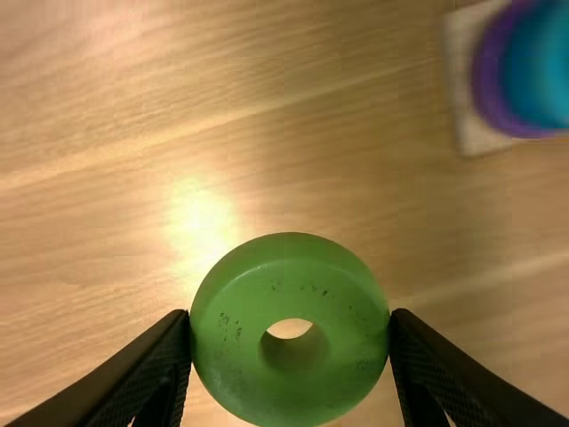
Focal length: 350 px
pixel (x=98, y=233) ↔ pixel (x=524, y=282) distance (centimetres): 31
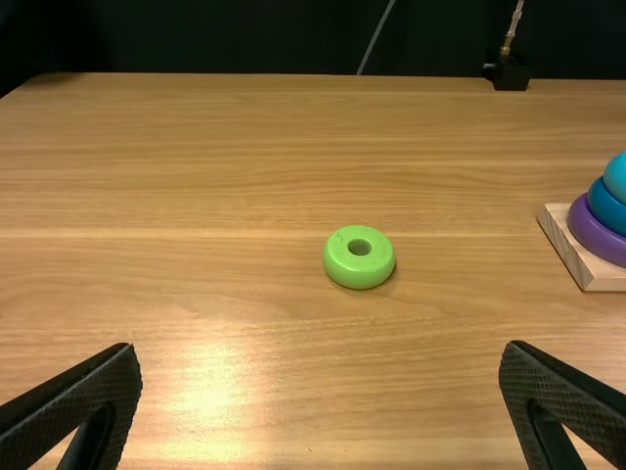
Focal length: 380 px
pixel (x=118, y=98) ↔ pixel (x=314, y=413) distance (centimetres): 48
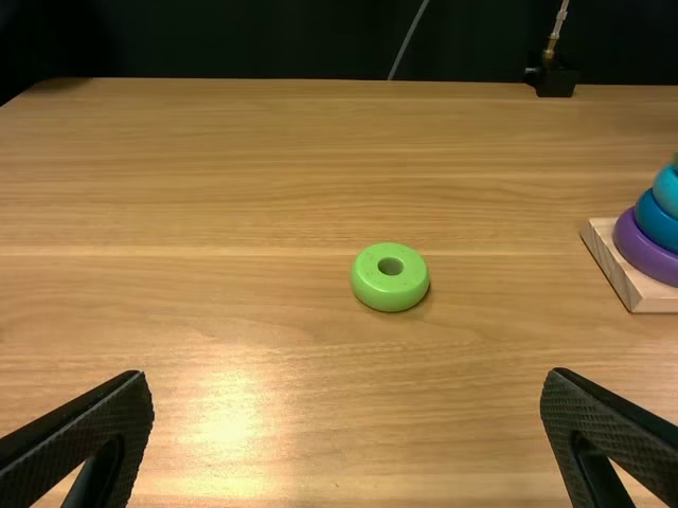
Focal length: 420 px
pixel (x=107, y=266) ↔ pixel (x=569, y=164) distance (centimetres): 43
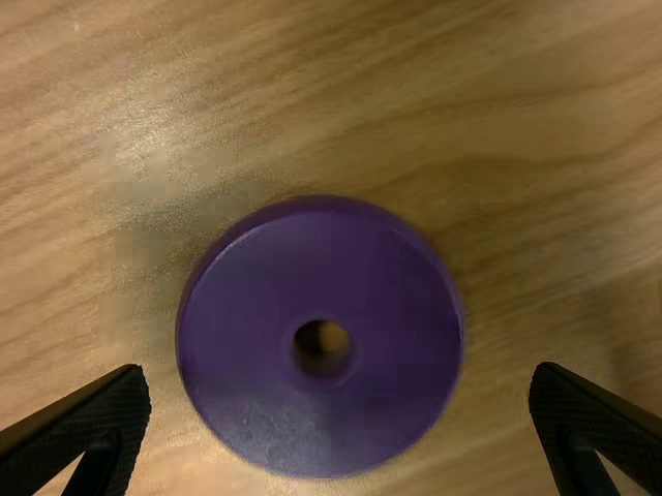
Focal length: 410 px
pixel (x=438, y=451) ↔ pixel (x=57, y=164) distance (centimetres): 14
